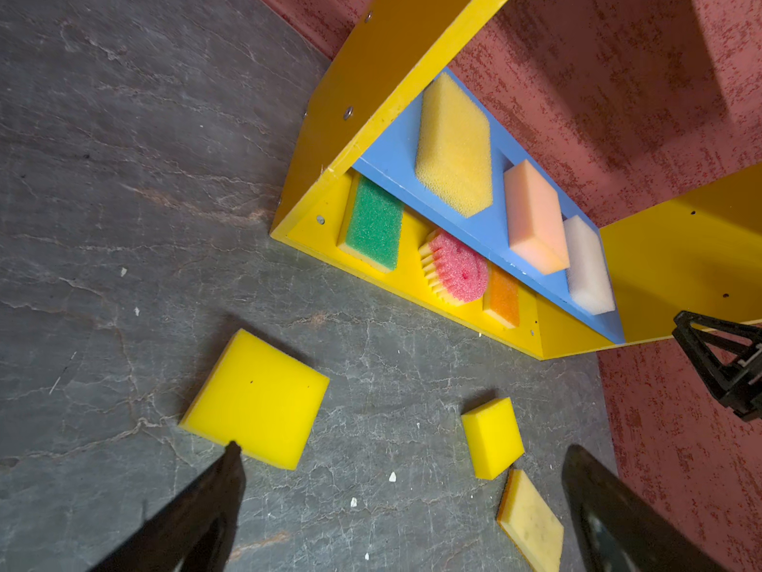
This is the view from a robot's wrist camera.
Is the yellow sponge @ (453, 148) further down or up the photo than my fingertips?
The yellow sponge @ (453, 148) is further up in the photo.

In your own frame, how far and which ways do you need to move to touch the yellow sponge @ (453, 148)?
1.8 inches right, 2.2 inches up and 8.9 inches forward in the hand's frame.

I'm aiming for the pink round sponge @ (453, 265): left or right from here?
Pretty sure it's right.

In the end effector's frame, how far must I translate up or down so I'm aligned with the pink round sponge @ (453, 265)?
In the tool frame, the vertical correction needed to align with the pink round sponge @ (453, 265) is 3.5 inches down.

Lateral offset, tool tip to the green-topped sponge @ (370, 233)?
Should be 1.3 inches left.

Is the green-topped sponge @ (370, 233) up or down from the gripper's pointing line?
For pointing at the green-topped sponge @ (370, 233), the required vertical shift in the tool frame is down.

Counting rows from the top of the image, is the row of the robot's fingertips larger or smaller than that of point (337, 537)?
The row number is smaller for the robot's fingertips.

